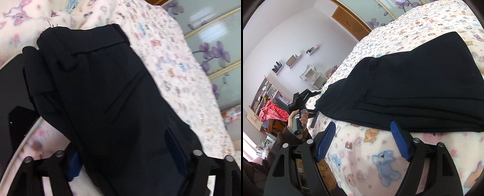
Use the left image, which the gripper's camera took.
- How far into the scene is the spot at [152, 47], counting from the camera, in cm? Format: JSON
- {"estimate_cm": 35.9}
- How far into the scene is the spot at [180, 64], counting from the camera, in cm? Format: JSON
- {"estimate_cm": 49.2}
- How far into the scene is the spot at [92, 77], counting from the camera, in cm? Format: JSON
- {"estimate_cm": 12.2}
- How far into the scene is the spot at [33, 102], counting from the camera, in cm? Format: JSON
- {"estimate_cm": 9.0}
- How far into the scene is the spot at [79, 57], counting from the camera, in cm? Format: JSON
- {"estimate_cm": 11.3}
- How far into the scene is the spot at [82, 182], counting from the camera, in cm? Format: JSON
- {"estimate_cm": 9.4}
